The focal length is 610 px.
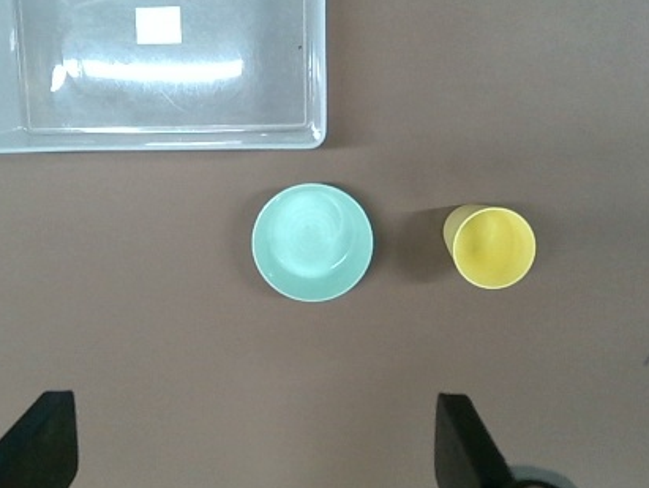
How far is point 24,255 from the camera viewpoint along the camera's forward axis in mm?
638

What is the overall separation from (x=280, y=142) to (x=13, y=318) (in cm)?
36.0

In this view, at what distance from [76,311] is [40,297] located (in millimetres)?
42

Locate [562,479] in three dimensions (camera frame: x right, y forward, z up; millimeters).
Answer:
(268, 722, -264)

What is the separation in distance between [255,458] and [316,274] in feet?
0.743

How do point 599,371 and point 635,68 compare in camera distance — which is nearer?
point 635,68

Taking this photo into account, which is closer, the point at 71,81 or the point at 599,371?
the point at 71,81

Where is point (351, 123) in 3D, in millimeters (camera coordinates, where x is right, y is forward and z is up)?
(27, 622, 123)

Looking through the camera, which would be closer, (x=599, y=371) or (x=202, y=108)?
(x=202, y=108)

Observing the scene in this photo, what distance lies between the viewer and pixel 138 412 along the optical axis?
684mm

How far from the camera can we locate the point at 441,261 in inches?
25.95

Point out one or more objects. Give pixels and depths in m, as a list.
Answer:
- bowl (313, 242): 0.648 m
- cup (493, 247): 0.629 m

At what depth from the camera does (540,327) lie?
68.1cm

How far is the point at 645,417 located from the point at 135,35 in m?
0.688

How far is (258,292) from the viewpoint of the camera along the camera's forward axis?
0.659 meters

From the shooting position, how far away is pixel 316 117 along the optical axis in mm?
564

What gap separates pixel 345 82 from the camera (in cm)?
61.2

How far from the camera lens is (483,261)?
0.620 m
